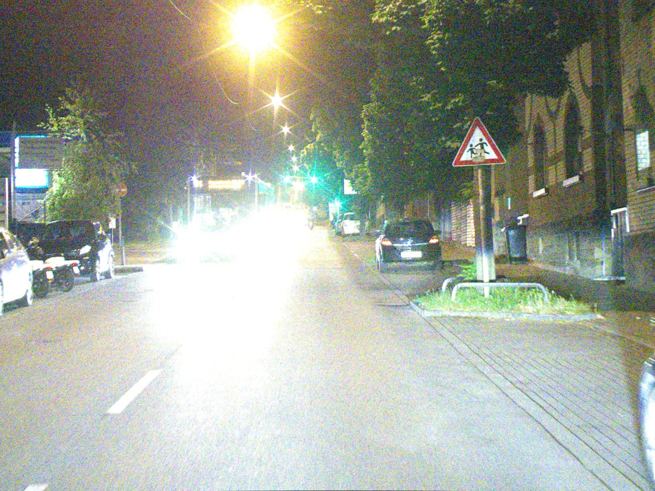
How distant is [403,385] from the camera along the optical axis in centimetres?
1278

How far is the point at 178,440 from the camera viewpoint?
9.75m

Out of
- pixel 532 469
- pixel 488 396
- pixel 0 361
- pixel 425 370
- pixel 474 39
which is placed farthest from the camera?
pixel 474 39

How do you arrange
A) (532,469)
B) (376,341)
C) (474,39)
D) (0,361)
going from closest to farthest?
1. (532,469)
2. (0,361)
3. (376,341)
4. (474,39)

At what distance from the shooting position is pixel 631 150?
28725mm

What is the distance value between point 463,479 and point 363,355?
7.29 metres

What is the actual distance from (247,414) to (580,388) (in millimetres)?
3126

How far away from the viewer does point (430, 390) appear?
12391mm

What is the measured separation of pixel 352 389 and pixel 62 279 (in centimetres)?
1600

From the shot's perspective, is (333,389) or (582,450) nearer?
(582,450)

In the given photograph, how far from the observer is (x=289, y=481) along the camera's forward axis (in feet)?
27.0

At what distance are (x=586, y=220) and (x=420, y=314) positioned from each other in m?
10.2

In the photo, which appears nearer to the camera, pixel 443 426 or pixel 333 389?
pixel 443 426

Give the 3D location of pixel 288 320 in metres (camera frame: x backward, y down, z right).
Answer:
(-20.49, 1.10, -0.56)

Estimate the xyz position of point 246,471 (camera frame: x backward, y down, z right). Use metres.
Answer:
(-8.62, 1.38, -0.50)

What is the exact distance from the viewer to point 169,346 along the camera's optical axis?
16911 millimetres

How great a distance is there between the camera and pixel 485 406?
11.4 metres

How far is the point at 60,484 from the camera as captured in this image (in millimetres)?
8366

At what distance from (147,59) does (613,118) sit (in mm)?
43184

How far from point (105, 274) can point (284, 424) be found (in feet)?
80.4

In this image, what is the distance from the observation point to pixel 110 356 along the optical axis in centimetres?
1587

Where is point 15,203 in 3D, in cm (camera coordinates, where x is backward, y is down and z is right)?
(-4998, -149, -1112)

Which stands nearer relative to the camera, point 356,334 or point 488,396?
point 488,396
